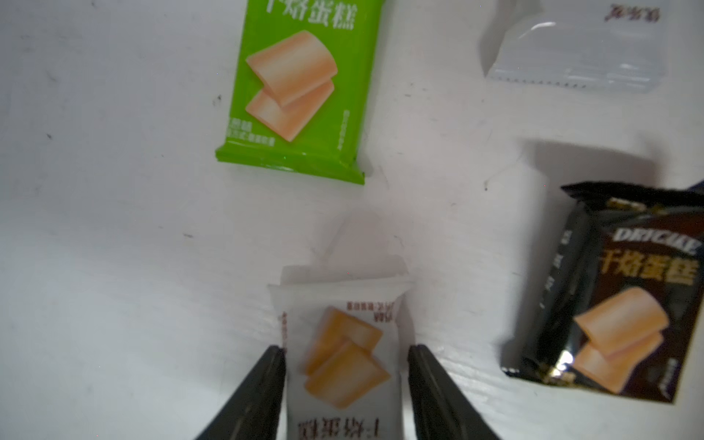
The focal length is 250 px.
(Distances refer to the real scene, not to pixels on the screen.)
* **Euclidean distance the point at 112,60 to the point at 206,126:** 0.045 m
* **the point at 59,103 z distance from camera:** 0.099 m
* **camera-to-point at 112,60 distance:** 0.097 m
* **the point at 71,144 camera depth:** 0.099 m
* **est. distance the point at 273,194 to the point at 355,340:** 0.058 m
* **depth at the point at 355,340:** 0.082 m
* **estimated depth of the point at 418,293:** 0.097 m
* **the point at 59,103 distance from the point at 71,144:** 0.016 m
